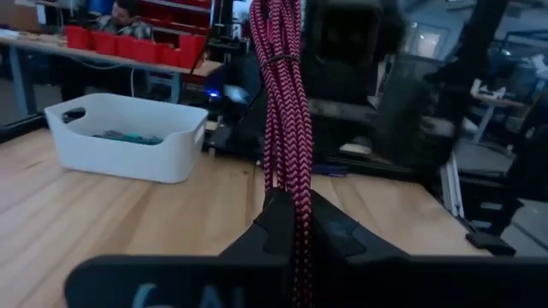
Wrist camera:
### Does the gap between the lens and pixel (185, 115) exceed 20 cm?
yes

### depth of pixel (14, 104)
A rough figure will do. Tell me briefly.
That's 273 cm.

### ok so pixel (13, 121) and the white bin at (127, 147), which one is further away from the camera in this shot
Tell me briefly.
It would be pixel (13, 121).

### What depth does the camera see pixel (32, 105) at? A rough figure will do. Tell me briefly.
Roughly 235 cm from the viewpoint.

